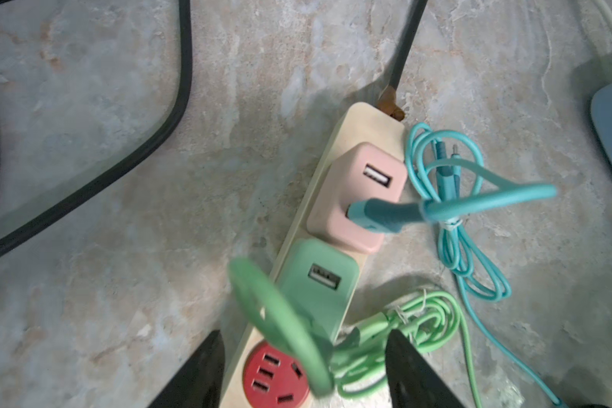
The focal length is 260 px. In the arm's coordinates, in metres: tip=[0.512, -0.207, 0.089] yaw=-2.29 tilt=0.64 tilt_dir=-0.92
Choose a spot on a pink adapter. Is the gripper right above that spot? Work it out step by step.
Pink adapter: at (356, 196)
Going straight down, the gripper lands at: (288, 293)
Error right in the image ≈ 0.028 m
Error up in the image ≈ 0.052 m
Image right, in the arm's axes = (cos(yaw), sin(yaw)) = (cos(-2.29), sin(-2.29)) = (-0.659, -0.752)
Image up, in the arm's axes = (-sin(yaw), cos(yaw)) = (0.752, -0.659)
Move = error right · image right + error up · image up = 0.028 · (-0.659, -0.752) + 0.052 · (0.752, -0.659) = (0.021, -0.055) m
Target = tip + move = (0.512, -0.207) + (0.021, -0.055) = (0.533, -0.262) m
Distance to move = √(0.021² + (-0.055)²) = 0.059 m
Lined up (within 0.02 m)? 0.059 ≥ 0.02, so no
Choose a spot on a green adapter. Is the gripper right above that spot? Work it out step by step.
Green adapter: at (320, 284)
Going straight down, the gripper lands at: (288, 293)
Error right in the image ≈ 0.012 m
Error up in the image ≈ 0.014 m
Image right, in the arm's axes = (cos(yaw), sin(yaw)) = (cos(-2.29), sin(-2.29)) = (-0.659, -0.752)
Image up, in the arm's axes = (-sin(yaw), cos(yaw)) = (0.752, -0.659)
Move = error right · image right + error up · image up = 0.012 · (-0.659, -0.752) + 0.014 · (0.752, -0.659) = (0.003, -0.018) m
Target = tip + move = (0.512, -0.207) + (0.003, -0.018) = (0.515, -0.225) m
Distance to move = √(0.003² + (-0.018)²) = 0.018 m
Lined up (within 0.02 m)? 0.018 < 0.02, so yes
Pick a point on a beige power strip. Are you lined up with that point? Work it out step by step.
Beige power strip: at (364, 124)
Going straight down, the gripper lands at: (288, 293)
Error right in the image ≈ 0.046 m
Error up in the image ≈ 0.102 m
Image right, in the arm's axes = (cos(yaw), sin(yaw)) = (cos(-2.29), sin(-2.29)) = (-0.659, -0.752)
Image up, in the arm's axes = (-sin(yaw), cos(yaw)) = (0.752, -0.659)
Move = error right · image right + error up · image up = 0.046 · (-0.659, -0.752) + 0.102 · (0.752, -0.659) = (0.046, -0.102) m
Target = tip + move = (0.512, -0.207) + (0.046, -0.102) = (0.558, -0.309) m
Distance to move = √(0.046² + (-0.102)²) = 0.112 m
Lined up (within 0.02 m)? 0.112 ≥ 0.02, so no
